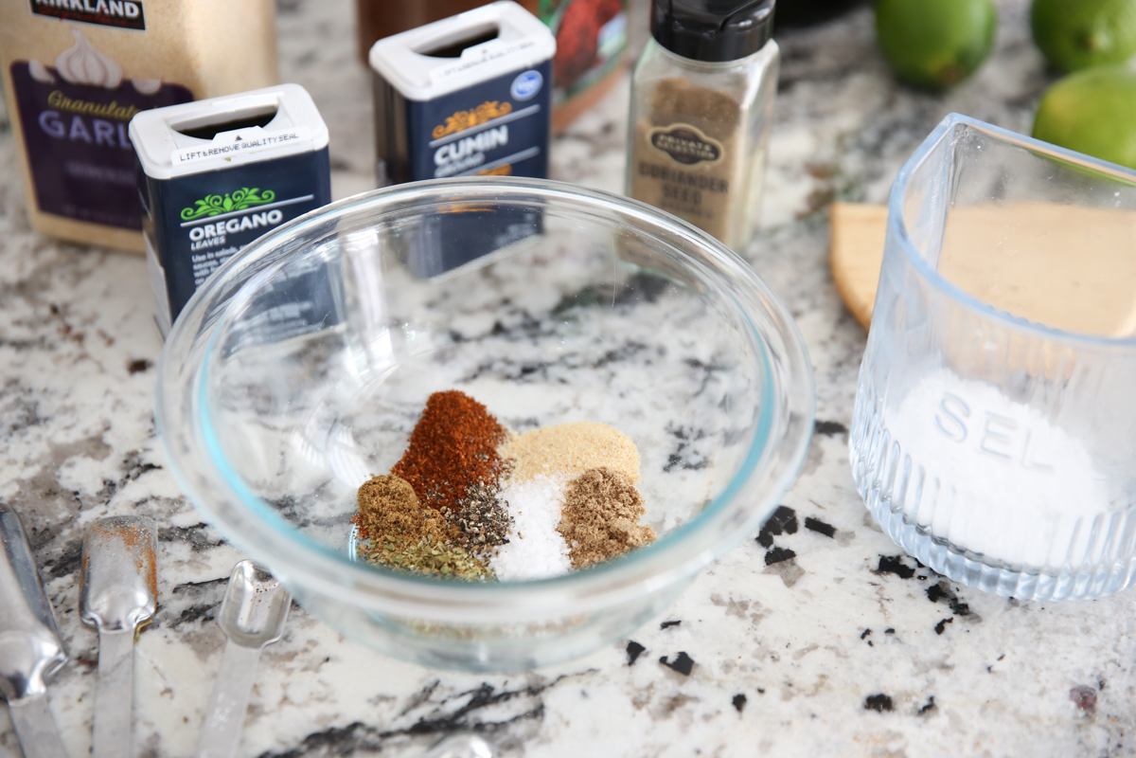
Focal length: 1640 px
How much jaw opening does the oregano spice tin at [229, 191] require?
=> Around 55 mm, I'd say.
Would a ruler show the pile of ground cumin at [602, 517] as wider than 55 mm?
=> No.
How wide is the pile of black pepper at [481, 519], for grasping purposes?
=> Around 18 mm, I'd say.
